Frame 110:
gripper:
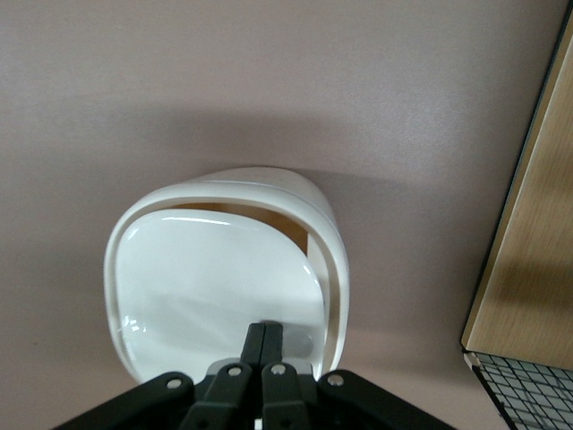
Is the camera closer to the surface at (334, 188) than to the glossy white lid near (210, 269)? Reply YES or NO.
NO
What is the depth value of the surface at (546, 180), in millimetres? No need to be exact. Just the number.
259
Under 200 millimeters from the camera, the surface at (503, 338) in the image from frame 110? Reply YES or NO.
NO
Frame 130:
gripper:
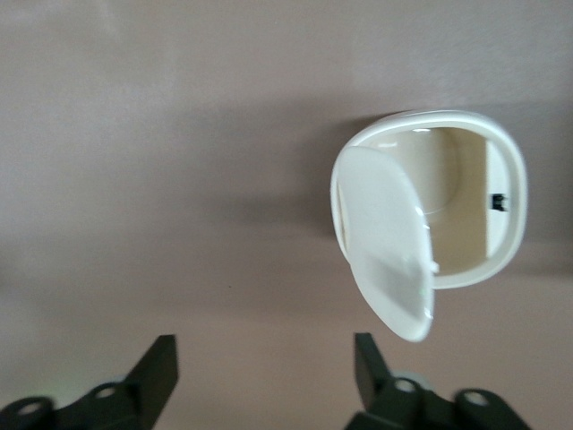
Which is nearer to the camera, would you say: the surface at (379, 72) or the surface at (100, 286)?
surface at (379, 72)
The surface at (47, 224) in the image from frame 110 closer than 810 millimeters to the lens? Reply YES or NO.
YES
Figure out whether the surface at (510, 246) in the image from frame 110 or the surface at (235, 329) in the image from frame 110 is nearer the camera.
surface at (235, 329) in the image from frame 110
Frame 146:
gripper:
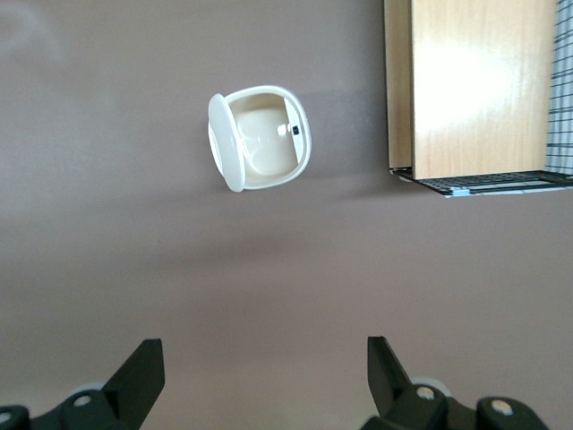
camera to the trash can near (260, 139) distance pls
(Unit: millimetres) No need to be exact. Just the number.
579
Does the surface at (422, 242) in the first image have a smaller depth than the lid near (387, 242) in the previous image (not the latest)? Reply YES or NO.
NO
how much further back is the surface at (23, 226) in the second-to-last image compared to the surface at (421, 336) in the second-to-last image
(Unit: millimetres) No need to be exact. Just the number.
357
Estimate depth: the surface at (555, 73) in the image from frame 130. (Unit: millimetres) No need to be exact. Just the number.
311
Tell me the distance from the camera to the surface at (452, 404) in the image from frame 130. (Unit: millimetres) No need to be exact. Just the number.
98
